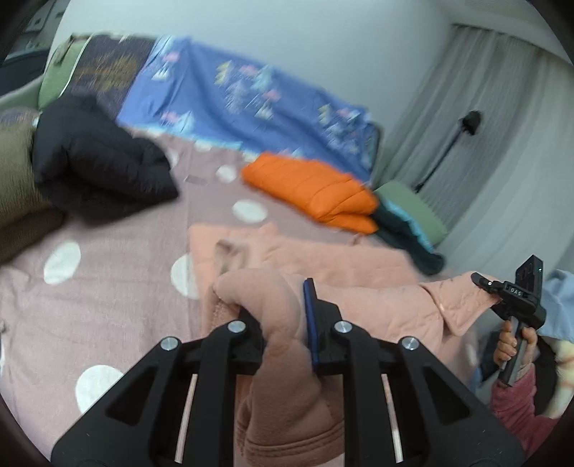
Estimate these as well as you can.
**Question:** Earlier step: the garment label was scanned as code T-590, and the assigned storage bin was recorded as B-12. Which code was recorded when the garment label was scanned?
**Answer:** T-590

**Question:** which of point x=325, y=65 and point x=238, y=168 does the camera see from farther away
**Answer:** Point x=325, y=65.

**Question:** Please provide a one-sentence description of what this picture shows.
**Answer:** A wide-angle view shows a black gripper at the bottom and another hand-held gripper at the right handling a garment on a patterned, bed-like surface, with other folded items behind it.

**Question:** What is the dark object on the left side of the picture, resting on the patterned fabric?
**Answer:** A dark, puffy, folded item, resembling a padded jacket.

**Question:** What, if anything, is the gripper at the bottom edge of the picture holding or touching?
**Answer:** It is holding part of a soft, pale pink garment.

**Question:** Does the quilted peach fleece jacket at x=323, y=259 appear closer to the camera than point x=227, y=129 in this picture? Reply YES or NO.
**Answer:** YES.

